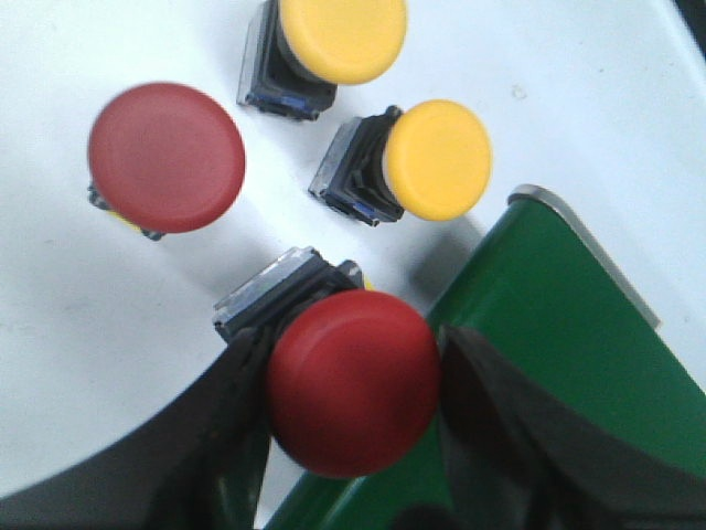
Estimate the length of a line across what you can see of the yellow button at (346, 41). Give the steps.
Physical span ≈ 3.4 cm
Edge pixels: (288, 41), (402, 41)
Apparent span = 402 - 288 = 114 px
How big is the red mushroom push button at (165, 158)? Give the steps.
Physical span ≈ 3.8 cm
Edge pixels: (129, 221), (203, 94)
Apparent span = √((203 - 129)² + (221 - 94)²) = 147 px
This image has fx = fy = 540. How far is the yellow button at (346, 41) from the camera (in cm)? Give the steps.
Depth = focal length · physical span / apparent span = 540 · 3.4 / 114 = 16.1 cm
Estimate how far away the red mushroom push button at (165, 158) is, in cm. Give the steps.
Depth = focal length · physical span / apparent span = 540 · 3.8 / 147 = 14.0 cm
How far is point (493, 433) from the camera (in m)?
0.089
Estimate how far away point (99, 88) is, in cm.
19.7
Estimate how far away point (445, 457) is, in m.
0.118
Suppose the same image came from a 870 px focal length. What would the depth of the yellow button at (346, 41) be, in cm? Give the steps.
Depth = focal length · physical span / apparent span = 870 · 3.4 / 114 = 25.9 cm
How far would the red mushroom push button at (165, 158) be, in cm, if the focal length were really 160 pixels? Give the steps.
Depth = focal length · physical span / apparent span = 160 · 3.8 / 147 = 4.1 cm
